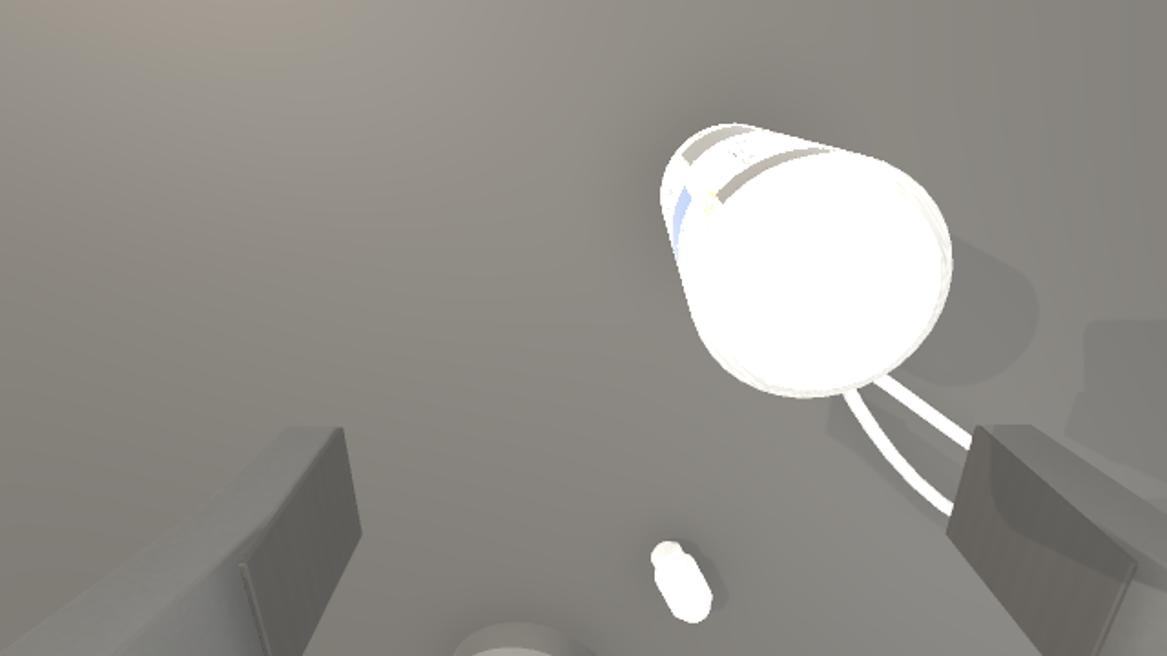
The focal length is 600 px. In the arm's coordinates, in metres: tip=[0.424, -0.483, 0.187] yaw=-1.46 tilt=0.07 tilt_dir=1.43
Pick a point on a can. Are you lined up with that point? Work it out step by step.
Can: at (803, 259)
Going straight down, the gripper lands at: (638, 228)
Gap right in the image ≈ 0.031 m
Gap up in the image ≈ 0.022 m (measured parallel to the ground, though from here the point appears below the landing spot)
Image right, in the arm's axes = (cos(yaw), sin(yaw)) = (cos(-1.46), sin(-1.46)) = (0.111, -0.994)
Image up, in the arm's axes = (-sin(yaw), cos(yaw)) = (0.994, 0.111)
Move = gap right · image right + gap up · image up = 0.031 · (0.111, -0.994) + 0.022 · (0.994, 0.111) = (0.025, -0.028) m
New position = tip + move = (0.424, -0.483) + (0.025, -0.028) = (0.449, -0.511) m
Distance to move = √(0.025² + (-0.028)²) = 0.038 m
Lined up (within 0.02 m)? 0.038 ≥ 0.02, so no
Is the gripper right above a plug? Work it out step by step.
Plug: at (681, 582)
Going straight down, the gripper lands at: (638, 228)
Gap right in the image ≈ 0.025 m
Gap up in the image ≈ -0.171 m
Image right, in the arm's axes = (cos(yaw), sin(yaw)) = (cos(-1.46), sin(-1.46)) = (0.111, -0.994)
Image up, in the arm's axes = (-sin(yaw), cos(yaw)) = (0.994, 0.111)
Move = gap right · image right + gap up · image up = 0.025 · (0.111, -0.994) + (-0.171) · (0.994, 0.111) = (-0.167, -0.044) m
New position = tip + move = (0.424, -0.483) + (-0.167, -0.044) = (0.257, -0.527) m
Distance to move = √((-0.167)² + (-0.044)²) = 0.173 m
Lined up (within 0.02 m)? 0.173 ≥ 0.02, so no
